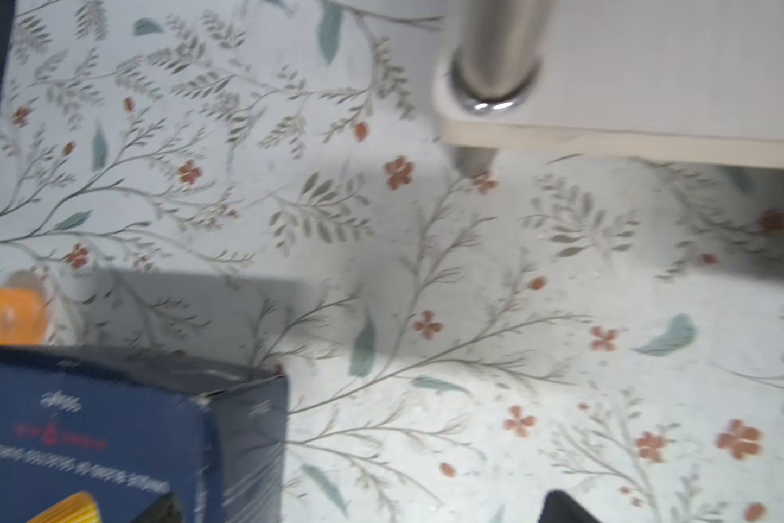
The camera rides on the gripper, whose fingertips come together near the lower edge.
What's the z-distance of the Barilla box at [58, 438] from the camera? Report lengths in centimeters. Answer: 14.3
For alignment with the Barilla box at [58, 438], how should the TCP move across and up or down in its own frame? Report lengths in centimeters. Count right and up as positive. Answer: [-11.9, -2.1]
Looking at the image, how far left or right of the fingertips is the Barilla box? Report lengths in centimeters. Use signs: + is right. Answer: -11.9
